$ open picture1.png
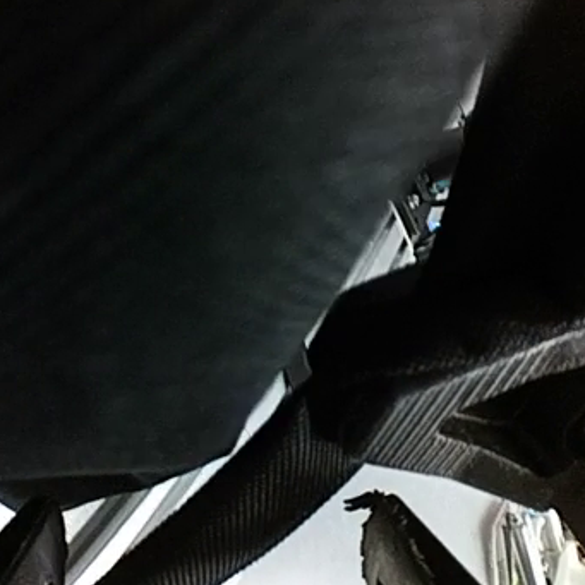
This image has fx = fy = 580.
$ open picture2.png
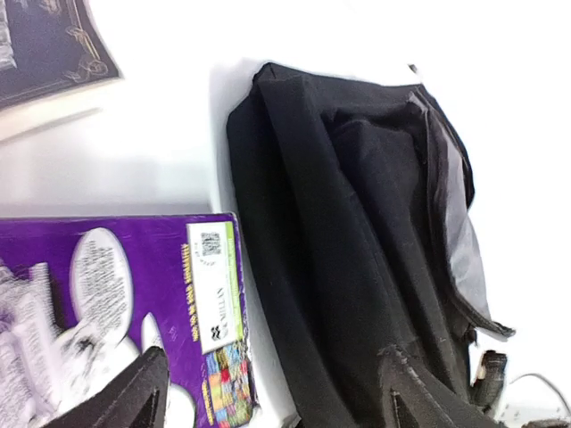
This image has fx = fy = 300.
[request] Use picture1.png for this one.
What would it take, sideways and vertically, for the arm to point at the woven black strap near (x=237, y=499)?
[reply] 0.2 cm right and 1.1 cm up
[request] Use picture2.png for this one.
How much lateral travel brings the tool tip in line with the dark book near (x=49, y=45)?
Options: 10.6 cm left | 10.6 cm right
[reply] 10.6 cm left
